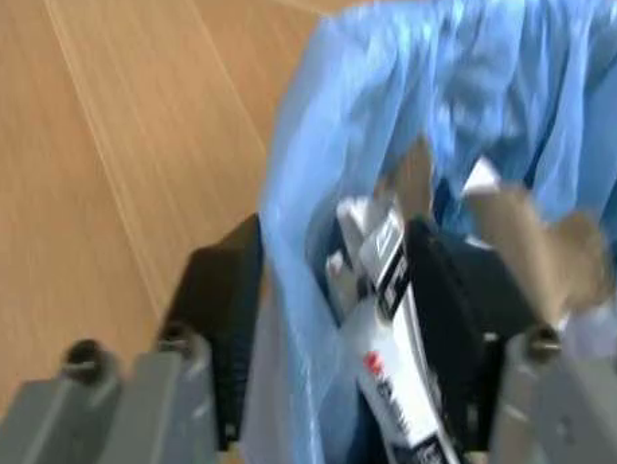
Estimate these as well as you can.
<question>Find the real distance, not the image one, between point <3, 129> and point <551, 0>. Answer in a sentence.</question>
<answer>Going straight from point <3, 129> to point <551, 0> covers 46.7 centimeters.</answer>
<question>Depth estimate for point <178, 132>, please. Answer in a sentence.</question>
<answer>The estimated depth of point <178, 132> from the camera is 43.9 centimeters.</answer>
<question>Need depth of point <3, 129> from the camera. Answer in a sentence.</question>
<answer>In camera coordinates, point <3, 129> has a depth of 42.3 centimeters.</answer>
